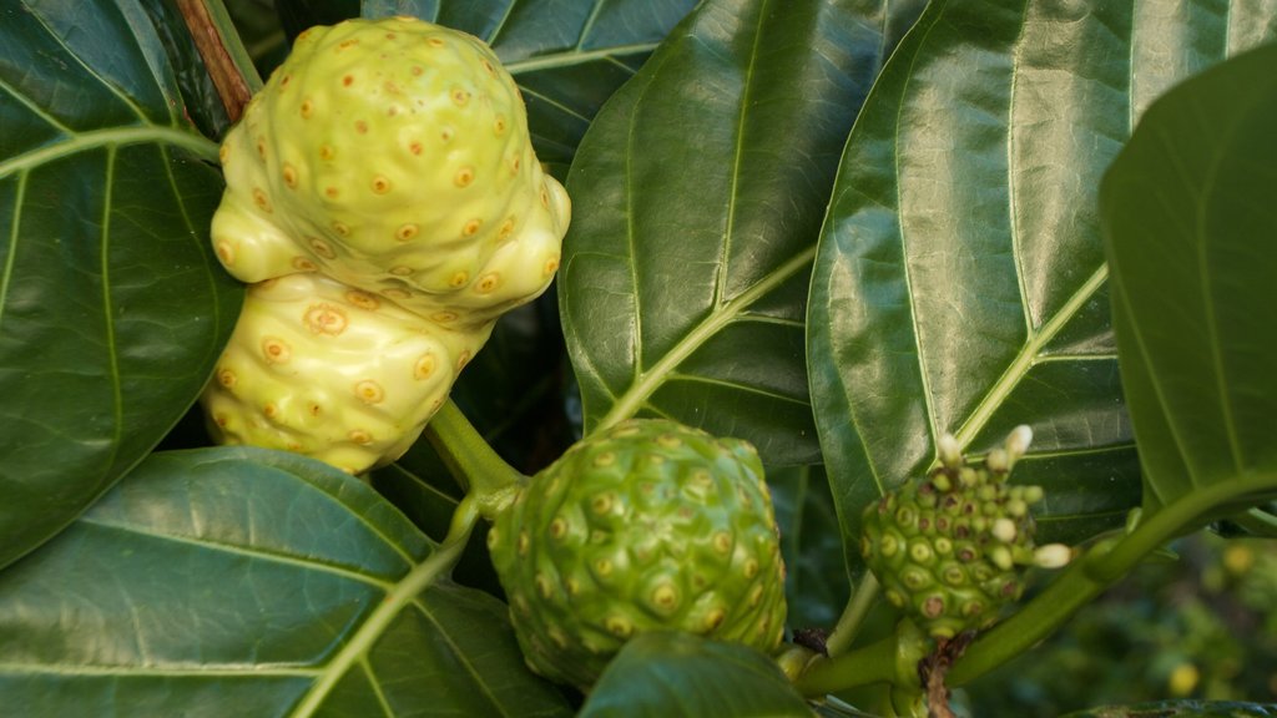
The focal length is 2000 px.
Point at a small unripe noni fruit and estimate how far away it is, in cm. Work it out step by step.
Position in the image: (639, 547)
Opposite edges: (503, 585), (772, 511)
Span in pixels = √((772 - 503)² + (585 - 511)²) = 279 px
Physical span ≈ 5.3 cm
Depth = focal length · physical span / span in pixels = 2000 · 5.3 / 279 = 38.0 cm
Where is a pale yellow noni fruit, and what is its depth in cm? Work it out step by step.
Position in the image: (393, 173)
Opposite edges: (235, 125), (565, 229)
Span in pixels = √((565 - 235)² + (229 - 125)²) = 346 px
Physical span ≈ 6.6 cm
Depth = focal length · physical span / span in pixels = 2000 · 6.6 / 346 = 38.2 cm
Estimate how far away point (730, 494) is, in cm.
38.1
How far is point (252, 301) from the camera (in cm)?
41.0
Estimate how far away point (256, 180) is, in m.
0.40
